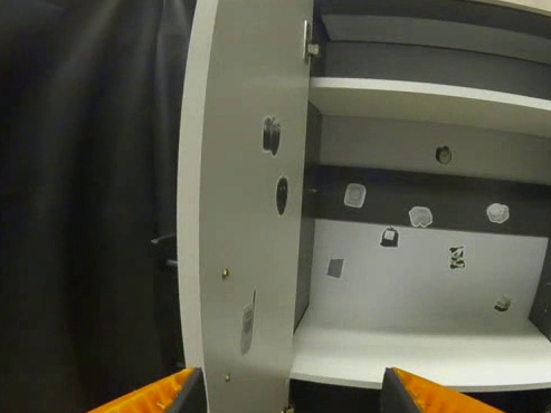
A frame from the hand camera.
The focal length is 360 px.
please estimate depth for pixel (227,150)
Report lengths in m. about 0.218 metres
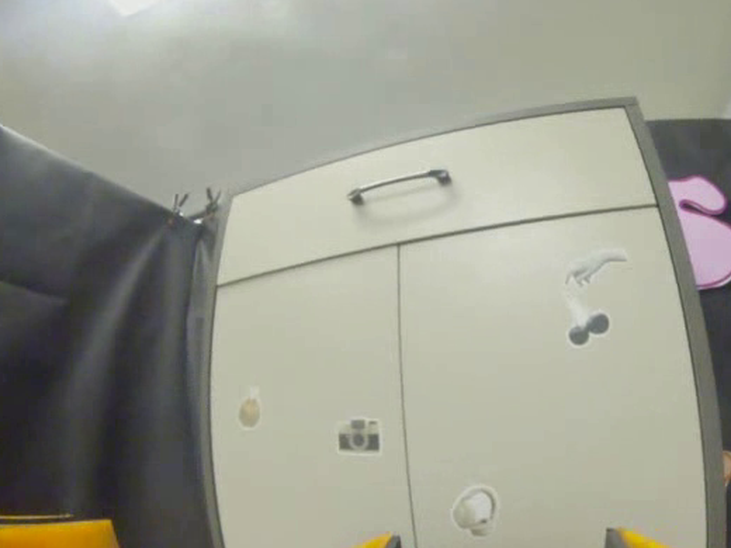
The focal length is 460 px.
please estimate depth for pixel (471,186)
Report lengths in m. about 0.445 metres
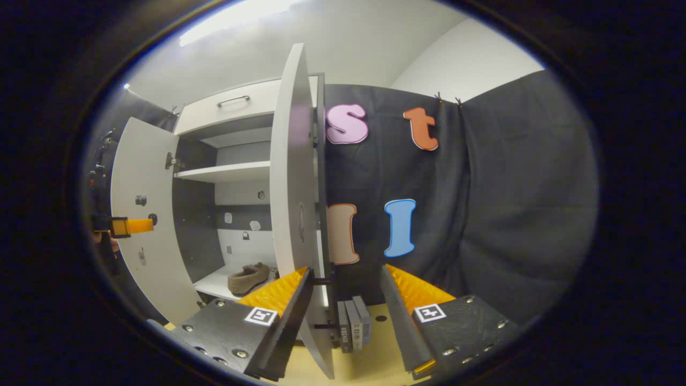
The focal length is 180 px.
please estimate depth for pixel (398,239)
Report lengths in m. about 0.700 metres
